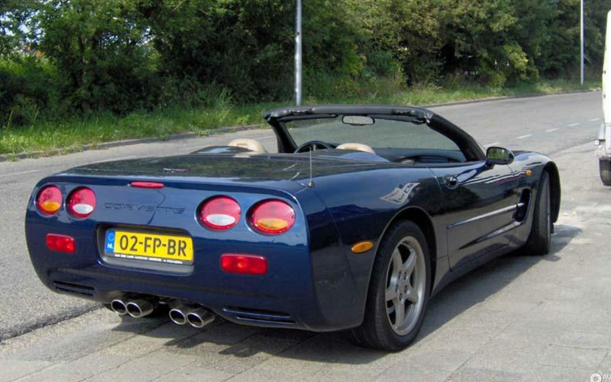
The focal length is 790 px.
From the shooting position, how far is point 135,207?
3.90 m

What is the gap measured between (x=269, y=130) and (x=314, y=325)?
60.5 feet

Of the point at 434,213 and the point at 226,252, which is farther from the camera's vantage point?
the point at 434,213

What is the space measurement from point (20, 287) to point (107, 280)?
6.03ft

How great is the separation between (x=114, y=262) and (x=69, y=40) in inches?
708

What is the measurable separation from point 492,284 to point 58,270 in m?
3.00

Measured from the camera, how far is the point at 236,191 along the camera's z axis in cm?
375

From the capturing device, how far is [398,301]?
4.21 metres

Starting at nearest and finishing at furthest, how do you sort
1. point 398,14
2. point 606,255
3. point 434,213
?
point 434,213 → point 606,255 → point 398,14

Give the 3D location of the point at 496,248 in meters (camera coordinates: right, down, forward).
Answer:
(1.32, 0.39, 5.48)

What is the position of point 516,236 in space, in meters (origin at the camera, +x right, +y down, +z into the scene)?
(1.55, 0.33, 5.80)

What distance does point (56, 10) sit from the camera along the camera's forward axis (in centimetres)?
1987

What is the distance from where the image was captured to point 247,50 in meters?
27.8

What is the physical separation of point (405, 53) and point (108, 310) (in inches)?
1354

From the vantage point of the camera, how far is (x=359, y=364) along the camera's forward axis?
4.00 m

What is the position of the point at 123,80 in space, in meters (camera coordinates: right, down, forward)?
(-5.18, -3.13, 22.49)

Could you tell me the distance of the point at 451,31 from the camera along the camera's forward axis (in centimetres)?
3932

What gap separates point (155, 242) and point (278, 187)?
2.24 ft

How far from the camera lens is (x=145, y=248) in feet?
12.8

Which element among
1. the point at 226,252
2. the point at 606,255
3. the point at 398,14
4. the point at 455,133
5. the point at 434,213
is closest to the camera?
the point at 226,252

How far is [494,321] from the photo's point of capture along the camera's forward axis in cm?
470

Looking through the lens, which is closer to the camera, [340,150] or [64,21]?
[340,150]

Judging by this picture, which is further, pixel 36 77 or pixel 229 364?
pixel 36 77
